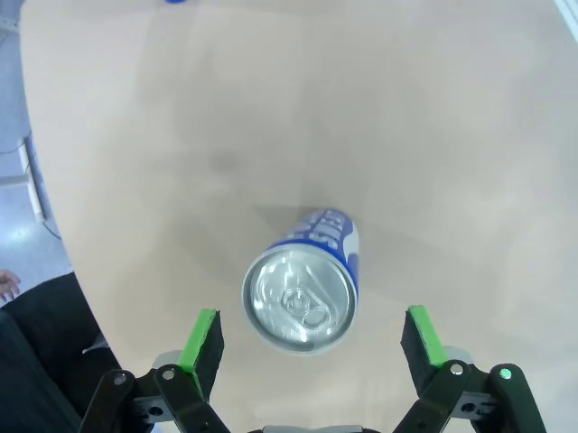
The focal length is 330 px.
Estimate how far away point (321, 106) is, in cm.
24.9
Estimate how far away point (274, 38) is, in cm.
24.7
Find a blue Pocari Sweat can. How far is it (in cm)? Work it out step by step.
Location: (300, 286)
Opposite edges: (277, 241), (348, 328)
Size in pixels = √((348 − 277)² + (328 − 241)²) = 112 px
True size ≈ 5.1 cm
Depth = focal length × true size / size in pixels = 330 × 5.1 / 112 = 15.0 cm
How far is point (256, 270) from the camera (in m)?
0.14
